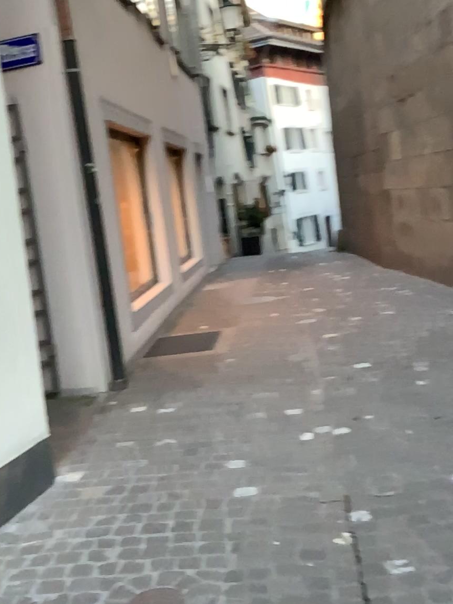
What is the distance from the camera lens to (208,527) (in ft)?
11.4

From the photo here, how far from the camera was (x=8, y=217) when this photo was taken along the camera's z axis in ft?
13.2

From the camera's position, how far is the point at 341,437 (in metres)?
4.35

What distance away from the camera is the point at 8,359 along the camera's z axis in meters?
3.91

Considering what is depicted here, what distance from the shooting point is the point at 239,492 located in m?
3.79

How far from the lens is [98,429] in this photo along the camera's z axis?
4.89m

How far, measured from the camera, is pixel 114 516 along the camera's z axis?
12.0ft

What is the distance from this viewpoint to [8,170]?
4.02 metres

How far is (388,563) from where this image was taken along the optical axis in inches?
118
